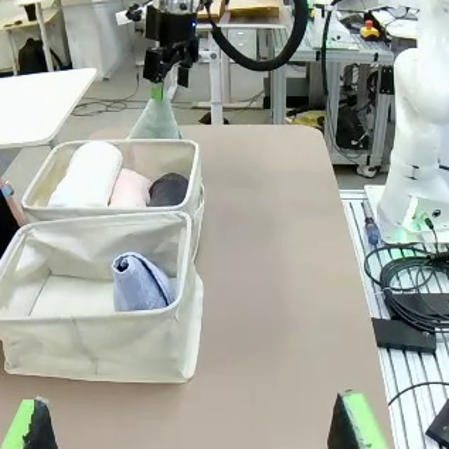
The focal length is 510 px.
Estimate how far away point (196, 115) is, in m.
3.576
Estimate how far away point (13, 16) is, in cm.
415.3
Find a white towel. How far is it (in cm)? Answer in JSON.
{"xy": [85, 187], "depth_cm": 83.5}
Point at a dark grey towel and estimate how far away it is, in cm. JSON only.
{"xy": [160, 190], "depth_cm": 91.0}
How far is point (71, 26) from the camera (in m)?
4.041
